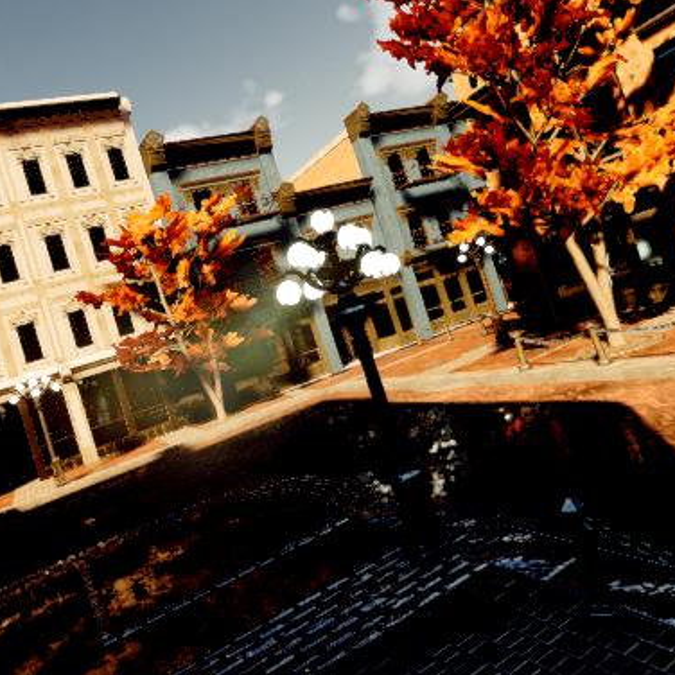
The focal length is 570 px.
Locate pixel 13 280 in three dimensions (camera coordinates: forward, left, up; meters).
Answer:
(19.72, 11.83, 2.07)

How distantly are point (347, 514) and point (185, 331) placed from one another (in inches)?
558

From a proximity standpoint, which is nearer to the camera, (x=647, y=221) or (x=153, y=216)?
(x=647, y=221)

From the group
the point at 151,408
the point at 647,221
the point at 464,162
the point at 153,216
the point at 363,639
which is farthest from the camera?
the point at 151,408

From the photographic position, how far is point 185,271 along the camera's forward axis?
62.1 ft

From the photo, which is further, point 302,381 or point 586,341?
point 302,381

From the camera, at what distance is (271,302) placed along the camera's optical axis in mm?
23787

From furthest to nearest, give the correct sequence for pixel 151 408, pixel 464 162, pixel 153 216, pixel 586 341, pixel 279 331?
pixel 279 331, pixel 151 408, pixel 153 216, pixel 586 341, pixel 464 162

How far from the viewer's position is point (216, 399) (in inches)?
814

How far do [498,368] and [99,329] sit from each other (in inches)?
564

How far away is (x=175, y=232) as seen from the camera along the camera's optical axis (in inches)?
771

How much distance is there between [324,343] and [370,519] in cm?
1752

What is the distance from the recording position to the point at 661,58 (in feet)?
47.9

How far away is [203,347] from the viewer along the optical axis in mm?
21806

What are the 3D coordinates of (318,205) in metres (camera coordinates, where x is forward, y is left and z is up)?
(25.87, 0.96, 6.06)

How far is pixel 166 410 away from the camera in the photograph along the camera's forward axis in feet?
72.2

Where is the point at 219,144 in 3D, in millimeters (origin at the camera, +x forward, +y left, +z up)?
(23292, 5012, 8143)

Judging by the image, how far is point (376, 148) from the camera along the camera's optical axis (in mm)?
27748

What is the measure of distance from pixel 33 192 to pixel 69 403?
8003mm

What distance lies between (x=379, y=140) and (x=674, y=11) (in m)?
15.1

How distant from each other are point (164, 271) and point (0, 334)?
20.0 ft

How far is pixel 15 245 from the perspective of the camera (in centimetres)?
1985

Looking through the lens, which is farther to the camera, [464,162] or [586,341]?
[586,341]
